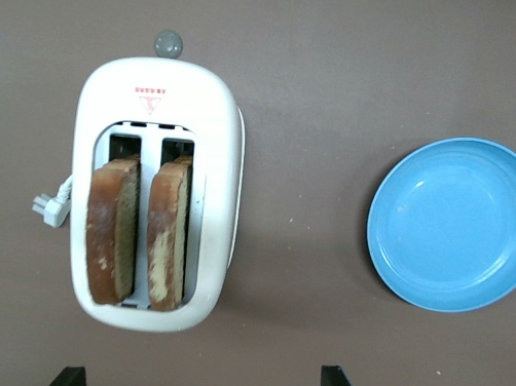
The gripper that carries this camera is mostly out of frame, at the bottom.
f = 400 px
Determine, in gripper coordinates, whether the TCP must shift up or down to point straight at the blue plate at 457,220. up
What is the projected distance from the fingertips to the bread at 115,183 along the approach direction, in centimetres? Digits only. 10.7
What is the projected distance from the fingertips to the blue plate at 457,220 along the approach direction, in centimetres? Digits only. 29.5
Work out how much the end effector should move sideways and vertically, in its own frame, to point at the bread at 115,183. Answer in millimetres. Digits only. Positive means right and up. (-65, 80)
